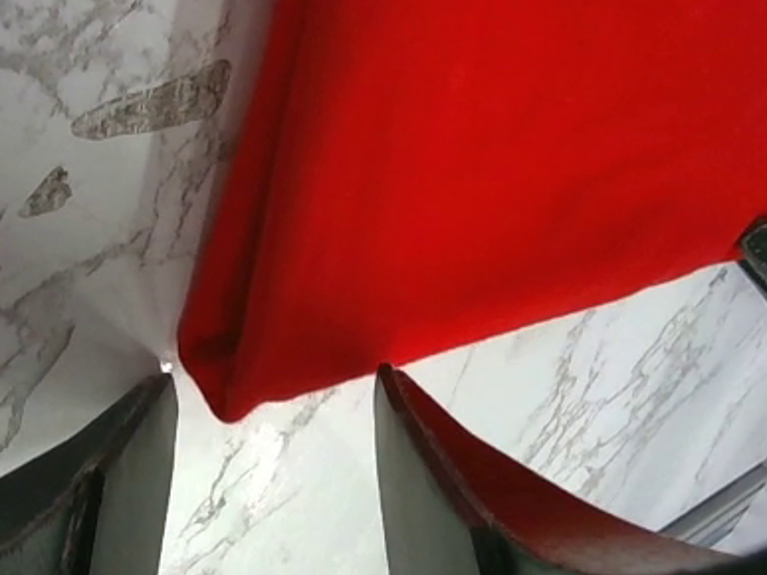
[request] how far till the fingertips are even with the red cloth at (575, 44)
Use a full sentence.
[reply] The remaining forward travel before the fingers are even with the red cloth at (575, 44) is 5.6 cm.
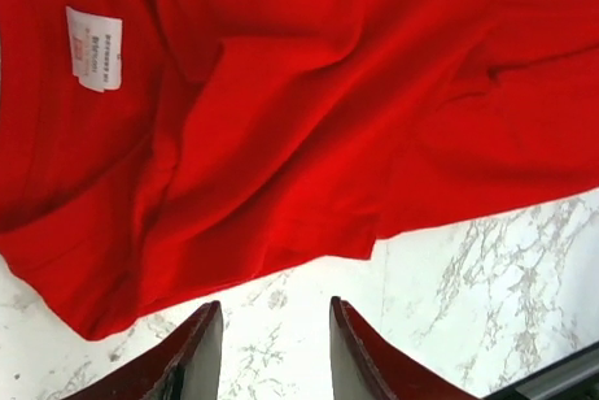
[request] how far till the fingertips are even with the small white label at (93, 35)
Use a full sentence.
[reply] The remaining forward travel before the fingers are even with the small white label at (93, 35) is 9.6 cm.
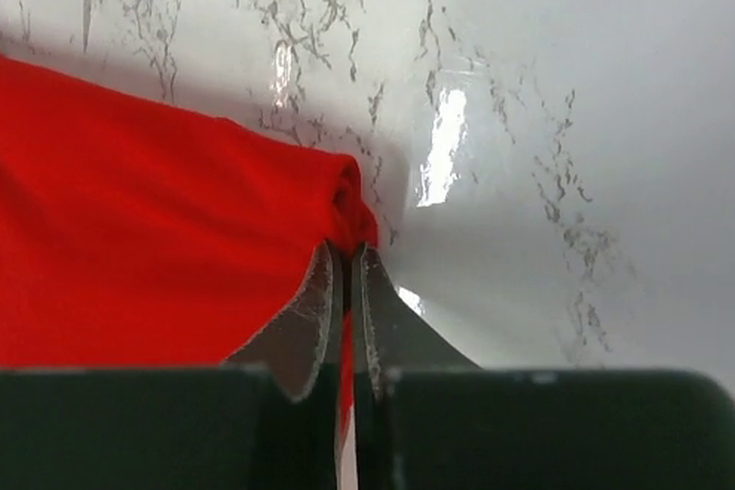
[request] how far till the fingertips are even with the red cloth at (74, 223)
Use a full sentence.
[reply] The remaining forward travel before the fingers are even with the red cloth at (74, 223) is 3.6 cm.
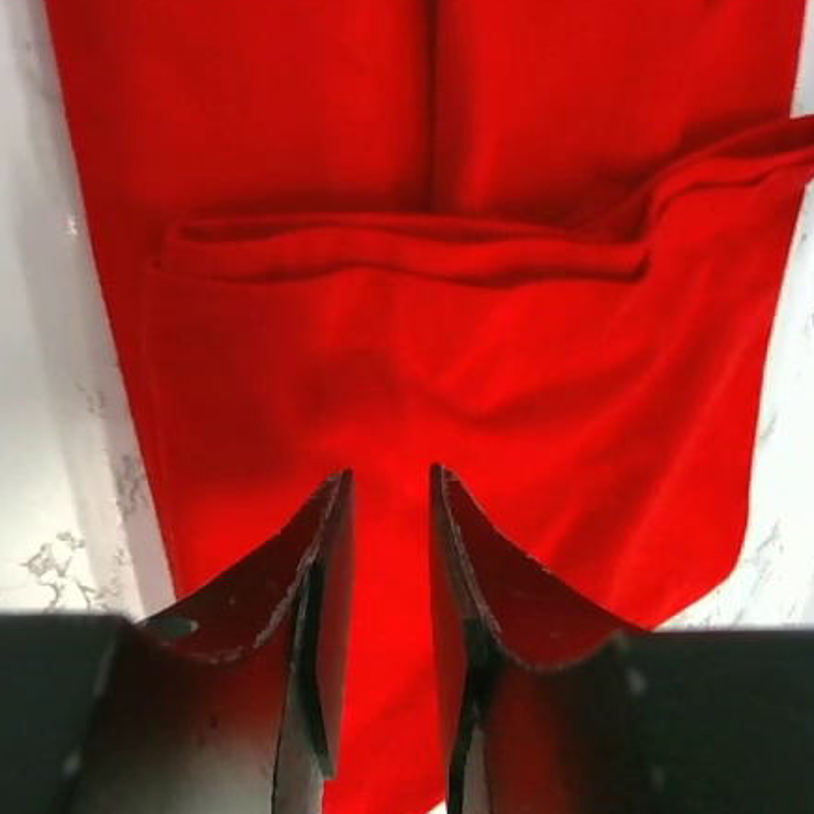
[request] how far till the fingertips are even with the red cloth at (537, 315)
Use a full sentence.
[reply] The remaining forward travel before the fingers are even with the red cloth at (537, 315) is 6.0 cm.
